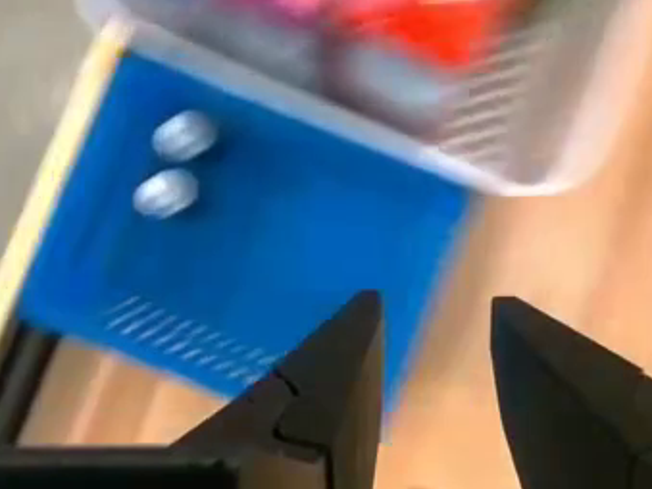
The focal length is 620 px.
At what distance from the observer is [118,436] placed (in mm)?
313

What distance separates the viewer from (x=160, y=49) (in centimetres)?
22.8

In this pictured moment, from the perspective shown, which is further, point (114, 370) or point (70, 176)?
point (114, 370)

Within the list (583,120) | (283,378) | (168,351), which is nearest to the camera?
(283,378)

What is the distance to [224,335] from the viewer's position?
0.997 feet

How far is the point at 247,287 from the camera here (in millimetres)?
304

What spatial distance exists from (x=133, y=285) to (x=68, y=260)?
4.3cm

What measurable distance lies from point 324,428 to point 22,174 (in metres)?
1.251

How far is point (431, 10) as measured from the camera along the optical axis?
175 millimetres

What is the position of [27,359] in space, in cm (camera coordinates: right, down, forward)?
(-13.7, 5.3, 30.4)

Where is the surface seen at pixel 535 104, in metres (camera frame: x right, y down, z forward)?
(0.102, -0.068, 0.292)

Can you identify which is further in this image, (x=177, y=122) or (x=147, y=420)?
(x=147, y=420)

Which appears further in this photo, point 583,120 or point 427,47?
point 583,120

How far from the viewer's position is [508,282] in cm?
29.5

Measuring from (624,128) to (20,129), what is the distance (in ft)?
3.750

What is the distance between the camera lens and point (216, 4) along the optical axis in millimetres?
192

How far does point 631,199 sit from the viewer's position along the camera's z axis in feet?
0.953

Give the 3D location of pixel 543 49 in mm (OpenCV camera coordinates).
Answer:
(106, -95, 291)

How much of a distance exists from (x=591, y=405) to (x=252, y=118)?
24.7 cm

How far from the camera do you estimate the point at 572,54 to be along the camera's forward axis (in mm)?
267

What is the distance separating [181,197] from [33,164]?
1.017m

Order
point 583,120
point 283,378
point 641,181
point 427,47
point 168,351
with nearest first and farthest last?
1. point 283,378
2. point 427,47
3. point 583,120
4. point 168,351
5. point 641,181

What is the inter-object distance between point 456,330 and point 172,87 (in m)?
0.170
